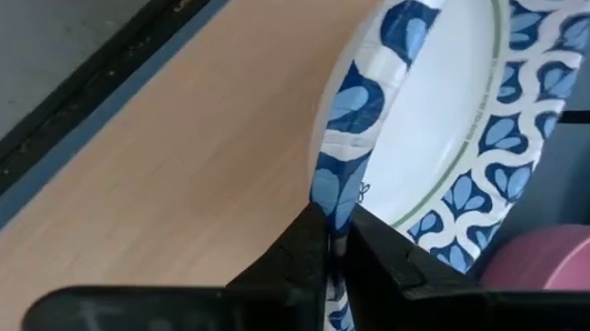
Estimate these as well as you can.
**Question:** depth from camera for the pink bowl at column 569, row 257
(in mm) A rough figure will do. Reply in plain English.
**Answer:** It's roughly 234 mm from the lens.

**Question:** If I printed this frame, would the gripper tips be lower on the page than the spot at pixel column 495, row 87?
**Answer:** Yes.

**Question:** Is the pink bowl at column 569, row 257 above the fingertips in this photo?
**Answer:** No.

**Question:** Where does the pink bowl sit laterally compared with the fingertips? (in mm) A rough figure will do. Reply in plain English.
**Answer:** Looks like 168 mm to the right.

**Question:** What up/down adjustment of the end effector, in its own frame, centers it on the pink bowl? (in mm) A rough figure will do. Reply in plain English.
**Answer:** The pink bowl is 91 mm down.

